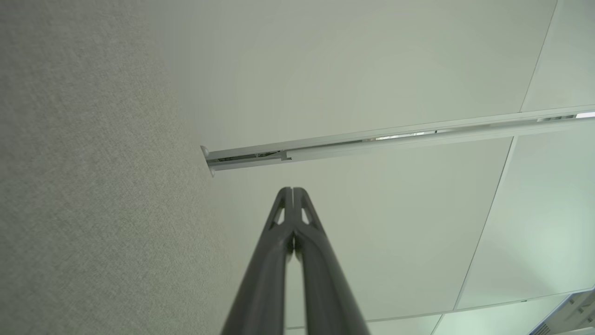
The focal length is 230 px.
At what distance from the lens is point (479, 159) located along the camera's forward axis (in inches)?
31.64

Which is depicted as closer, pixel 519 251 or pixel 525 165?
pixel 525 165

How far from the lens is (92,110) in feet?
0.570

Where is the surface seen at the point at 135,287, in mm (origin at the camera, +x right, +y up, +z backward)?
(-141, -95, -190)

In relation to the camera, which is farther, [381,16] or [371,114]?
[371,114]

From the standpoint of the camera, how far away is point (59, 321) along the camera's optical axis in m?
0.127

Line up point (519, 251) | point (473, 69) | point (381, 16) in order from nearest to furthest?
point (381, 16) < point (473, 69) < point (519, 251)

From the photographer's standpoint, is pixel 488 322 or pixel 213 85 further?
pixel 488 322

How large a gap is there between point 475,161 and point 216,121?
901 millimetres

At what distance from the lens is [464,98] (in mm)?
704

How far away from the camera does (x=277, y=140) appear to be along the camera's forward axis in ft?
2.391

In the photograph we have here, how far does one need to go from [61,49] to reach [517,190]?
126.4cm

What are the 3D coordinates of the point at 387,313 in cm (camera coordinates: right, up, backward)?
(48.7, -75.3, -123.0)

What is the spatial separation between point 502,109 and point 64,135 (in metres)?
1.037

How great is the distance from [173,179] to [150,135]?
5.8cm

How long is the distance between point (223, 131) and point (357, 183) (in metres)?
0.490

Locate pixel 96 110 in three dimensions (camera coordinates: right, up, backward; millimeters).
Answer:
(-164, 54, -177)

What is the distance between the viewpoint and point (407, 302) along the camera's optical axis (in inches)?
46.88

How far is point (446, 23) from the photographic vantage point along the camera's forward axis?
1.953ft

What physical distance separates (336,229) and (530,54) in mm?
844

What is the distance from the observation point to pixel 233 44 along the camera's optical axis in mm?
585

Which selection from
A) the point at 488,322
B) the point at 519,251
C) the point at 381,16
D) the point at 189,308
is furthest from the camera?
the point at 488,322

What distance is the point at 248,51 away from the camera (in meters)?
0.597
